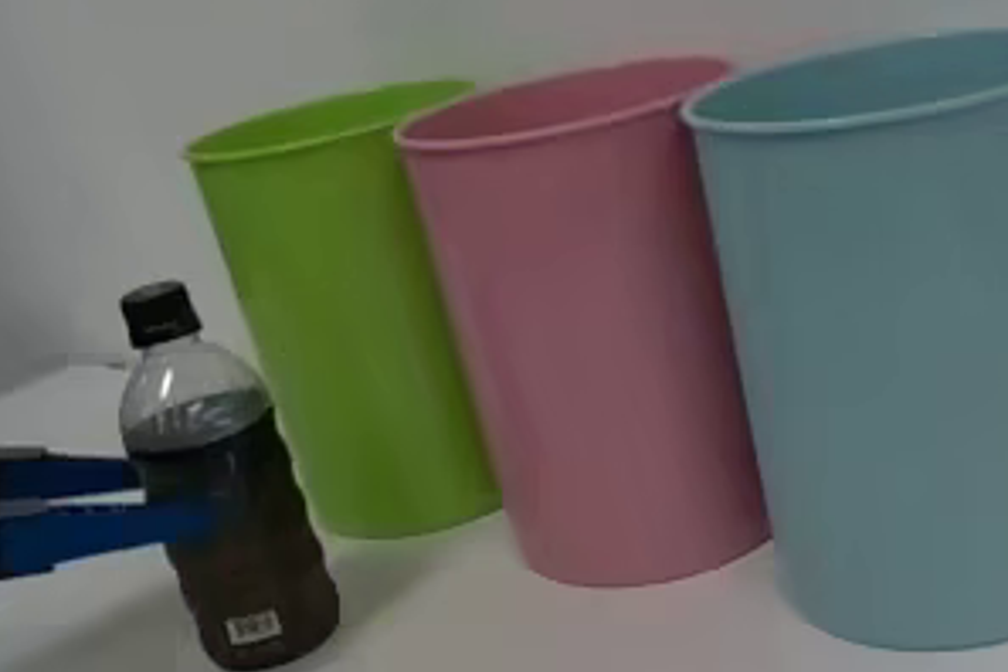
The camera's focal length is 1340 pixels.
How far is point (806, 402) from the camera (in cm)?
48.5
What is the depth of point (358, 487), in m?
0.718
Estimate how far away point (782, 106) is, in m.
0.562
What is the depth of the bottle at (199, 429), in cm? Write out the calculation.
Real size ≈ 17.6 cm
Edge pixels: (144, 286), (289, 659)
Size in the image = √((289 − 144)² + (659 − 286)²) = 400 px
Depth = focal length × real size / size in the image = 1340 × 17.6 / 400 = 59.0 cm
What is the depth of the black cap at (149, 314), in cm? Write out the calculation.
Real size ≈ 2.7 cm
Edge pixels: (125, 321), (191, 304)
Size in the image = √((191 − 125)² + (321 − 304)²) = 68 px
Depth = focal length × real size / size in the image = 1340 × 2.7 / 68 = 53.2 cm
